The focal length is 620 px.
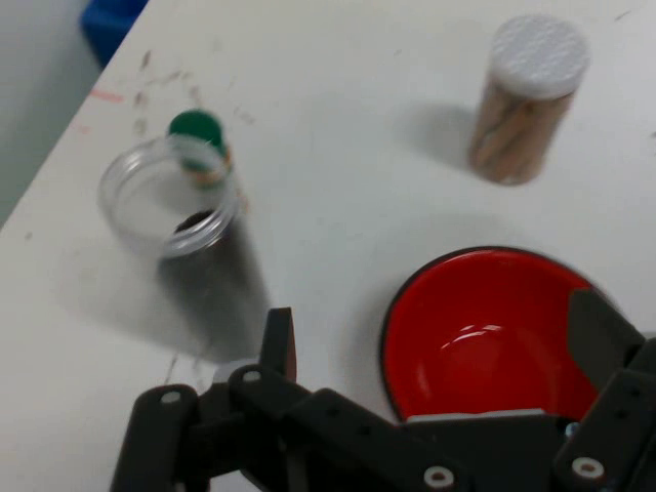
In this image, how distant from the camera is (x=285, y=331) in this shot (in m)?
0.163

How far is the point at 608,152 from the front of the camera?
508 millimetres

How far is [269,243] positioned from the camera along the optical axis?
0.472 m

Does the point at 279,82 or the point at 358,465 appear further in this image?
the point at 279,82

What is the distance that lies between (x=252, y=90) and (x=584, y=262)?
1.013ft

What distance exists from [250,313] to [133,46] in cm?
31.9

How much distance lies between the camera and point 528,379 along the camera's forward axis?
0.412 meters

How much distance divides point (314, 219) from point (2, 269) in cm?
23.4

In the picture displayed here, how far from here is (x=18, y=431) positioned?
1.340 ft

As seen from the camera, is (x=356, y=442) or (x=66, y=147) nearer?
(x=356, y=442)

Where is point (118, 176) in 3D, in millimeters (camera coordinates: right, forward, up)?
(-99, 294, 32)

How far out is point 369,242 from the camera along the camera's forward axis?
47.2 cm

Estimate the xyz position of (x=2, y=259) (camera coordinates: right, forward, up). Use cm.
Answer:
(-24.4, 46.8, -1.1)

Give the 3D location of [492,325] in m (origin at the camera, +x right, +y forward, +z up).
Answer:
(0.112, 0.427, -0.055)

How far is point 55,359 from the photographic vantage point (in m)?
0.431

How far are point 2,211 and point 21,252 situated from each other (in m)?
0.230

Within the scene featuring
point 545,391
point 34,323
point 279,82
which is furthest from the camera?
point 279,82

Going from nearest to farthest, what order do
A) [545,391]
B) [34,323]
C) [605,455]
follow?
[605,455] → [545,391] → [34,323]

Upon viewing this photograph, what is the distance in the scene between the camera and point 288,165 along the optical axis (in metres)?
0.508

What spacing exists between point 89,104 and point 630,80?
0.469 m

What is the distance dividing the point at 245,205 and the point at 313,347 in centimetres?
13.0

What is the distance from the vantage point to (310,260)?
46.5 centimetres

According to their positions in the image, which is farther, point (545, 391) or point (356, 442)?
point (545, 391)
